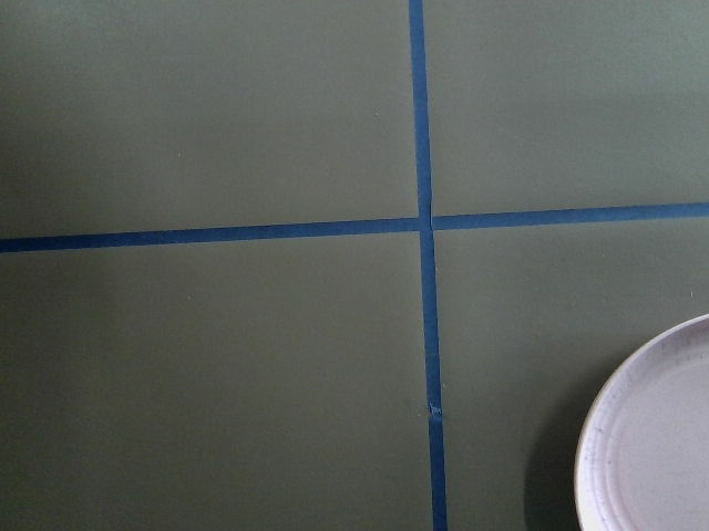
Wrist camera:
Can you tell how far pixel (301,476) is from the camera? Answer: 0.369 m.
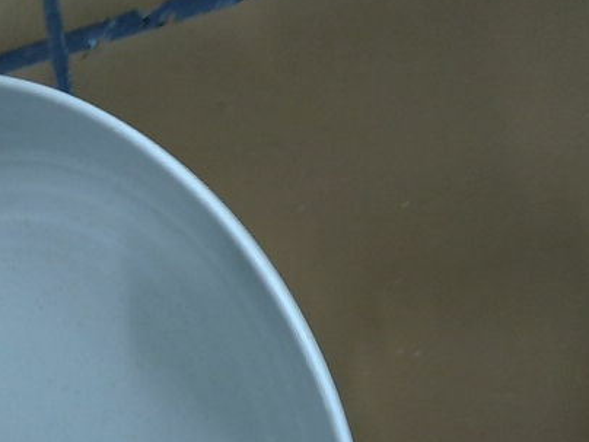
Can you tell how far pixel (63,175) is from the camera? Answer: 0.184 m.
